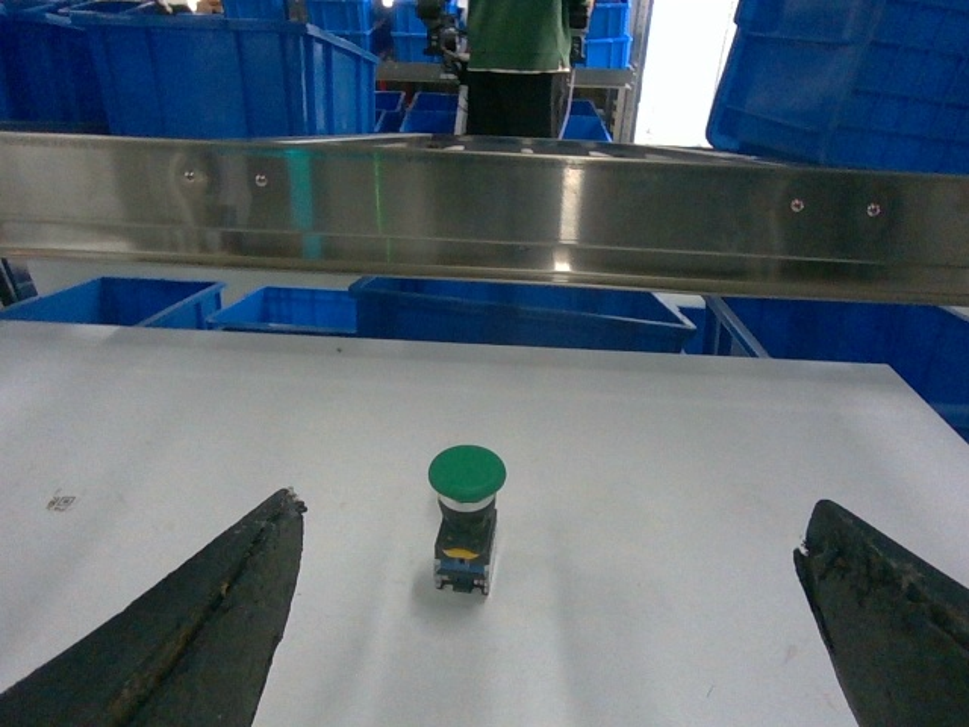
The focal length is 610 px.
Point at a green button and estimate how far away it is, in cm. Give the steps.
Pixel: (465, 473)
Opposite edges: (429, 474), (504, 474)
Span in pixels = 504 - 429 = 75 px
Real span ~ 3.7 cm
Distance from the camera = focal length * real span / span in pixels = 610 * 3.7 / 75 = 30.1 cm
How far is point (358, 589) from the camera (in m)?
0.326
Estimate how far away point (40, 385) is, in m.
0.488
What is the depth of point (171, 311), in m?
1.350
